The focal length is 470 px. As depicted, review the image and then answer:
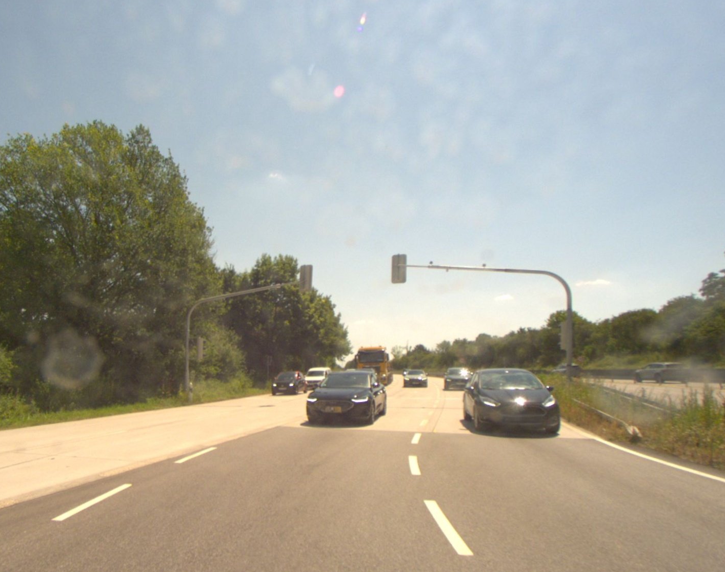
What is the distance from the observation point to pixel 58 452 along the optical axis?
26.9 feet

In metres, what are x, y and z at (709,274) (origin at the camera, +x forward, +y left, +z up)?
(52.03, -29.81, 0.25)

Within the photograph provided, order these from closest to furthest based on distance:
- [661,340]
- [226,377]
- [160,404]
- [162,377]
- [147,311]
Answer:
1. [160,404]
2. [147,311]
3. [162,377]
4. [226,377]
5. [661,340]

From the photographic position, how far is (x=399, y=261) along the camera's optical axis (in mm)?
22562

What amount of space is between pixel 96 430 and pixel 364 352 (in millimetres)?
31447

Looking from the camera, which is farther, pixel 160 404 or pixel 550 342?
pixel 550 342

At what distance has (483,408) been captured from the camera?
12298 mm

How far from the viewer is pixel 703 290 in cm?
5462

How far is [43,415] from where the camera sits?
15.1 metres

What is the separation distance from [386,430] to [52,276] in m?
16.4

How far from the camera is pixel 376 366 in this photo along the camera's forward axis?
41611mm

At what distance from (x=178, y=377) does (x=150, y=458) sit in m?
19.7

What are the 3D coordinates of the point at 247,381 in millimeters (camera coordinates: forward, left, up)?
(32564, 8460, -6806)

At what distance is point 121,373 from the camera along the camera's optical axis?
70.3 feet

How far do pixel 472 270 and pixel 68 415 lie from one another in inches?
674

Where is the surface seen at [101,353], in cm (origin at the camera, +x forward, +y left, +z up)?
(2180, 1363, -329)

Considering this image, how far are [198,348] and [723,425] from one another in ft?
82.9

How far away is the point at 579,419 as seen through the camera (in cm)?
1355

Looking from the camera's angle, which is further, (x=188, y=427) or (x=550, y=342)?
(x=550, y=342)

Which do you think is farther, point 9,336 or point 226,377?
point 226,377

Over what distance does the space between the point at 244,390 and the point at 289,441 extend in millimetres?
23418

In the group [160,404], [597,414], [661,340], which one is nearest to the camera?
[597,414]

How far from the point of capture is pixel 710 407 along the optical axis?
1018 centimetres
